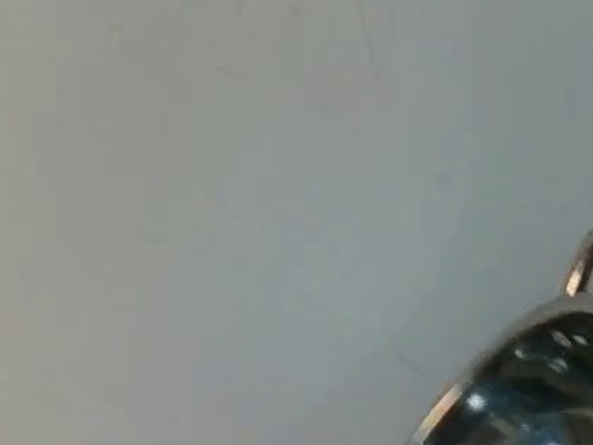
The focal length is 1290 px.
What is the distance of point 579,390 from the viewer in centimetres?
56.8

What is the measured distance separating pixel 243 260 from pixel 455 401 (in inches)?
4.95

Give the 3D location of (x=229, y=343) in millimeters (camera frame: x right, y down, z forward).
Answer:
(-34, 62, 669)

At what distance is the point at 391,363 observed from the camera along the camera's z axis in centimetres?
65.8

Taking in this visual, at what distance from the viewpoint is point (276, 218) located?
632 mm

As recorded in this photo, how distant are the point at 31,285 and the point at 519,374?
25.2cm

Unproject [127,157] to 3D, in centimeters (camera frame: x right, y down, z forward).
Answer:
(-7.9, -3.1, 63.0)

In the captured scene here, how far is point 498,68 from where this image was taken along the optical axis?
1.888 feet

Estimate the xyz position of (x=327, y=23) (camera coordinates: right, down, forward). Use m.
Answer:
(0.014, -0.089, 0.581)

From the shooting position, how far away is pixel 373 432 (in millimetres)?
680

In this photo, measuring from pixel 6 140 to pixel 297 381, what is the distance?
0.186 meters

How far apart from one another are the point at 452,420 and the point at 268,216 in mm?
134

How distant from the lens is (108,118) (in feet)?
2.044

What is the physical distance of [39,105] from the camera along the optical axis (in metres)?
0.626

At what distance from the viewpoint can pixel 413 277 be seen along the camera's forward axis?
0.634m

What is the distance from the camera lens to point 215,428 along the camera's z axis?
0.696 metres

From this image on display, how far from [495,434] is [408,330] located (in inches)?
2.77
